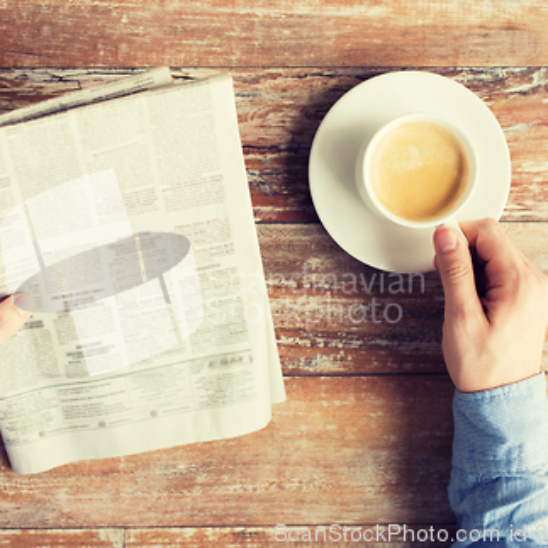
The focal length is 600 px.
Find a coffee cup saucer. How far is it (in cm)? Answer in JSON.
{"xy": [362, 128], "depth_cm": 44.6}
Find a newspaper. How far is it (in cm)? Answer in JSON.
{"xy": [111, 268], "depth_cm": 44.8}
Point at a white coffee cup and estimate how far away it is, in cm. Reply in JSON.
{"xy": [419, 158], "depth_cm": 43.7}
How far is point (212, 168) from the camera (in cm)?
43.8
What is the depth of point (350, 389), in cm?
49.2
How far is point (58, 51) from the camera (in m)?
0.465
